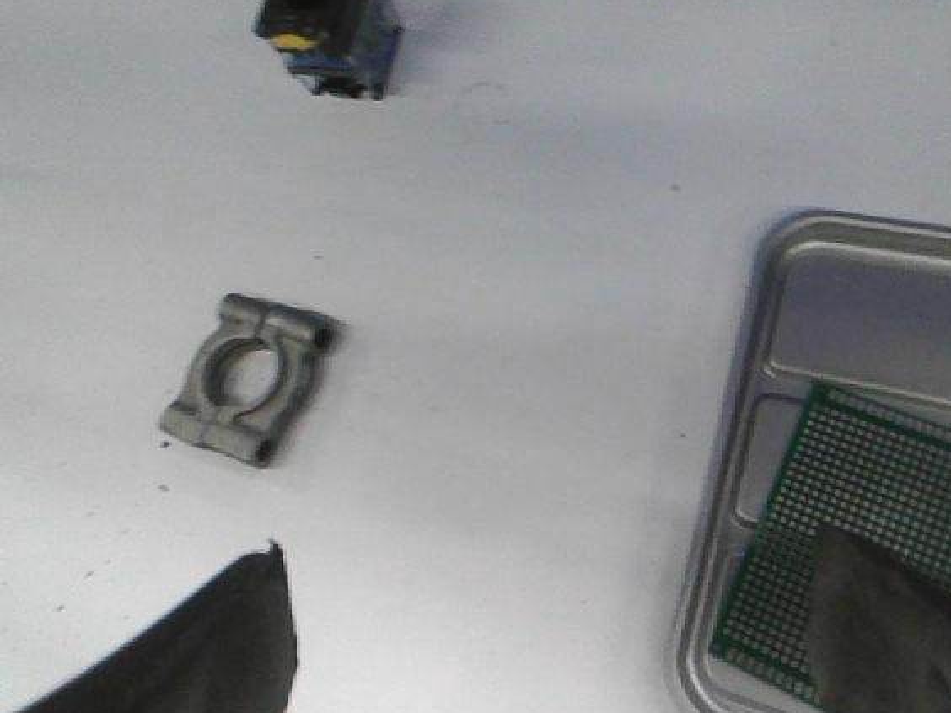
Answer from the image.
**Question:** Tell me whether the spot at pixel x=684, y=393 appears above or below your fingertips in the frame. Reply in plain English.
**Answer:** The spot at pixel x=684, y=393 appears above the fingertips in the frame.

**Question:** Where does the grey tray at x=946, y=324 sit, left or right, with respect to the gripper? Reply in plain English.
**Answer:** My answer: right.

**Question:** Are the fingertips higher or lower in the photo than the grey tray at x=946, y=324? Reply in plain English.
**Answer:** In the photo, the fingertips appear lower than the grey tray at x=946, y=324.

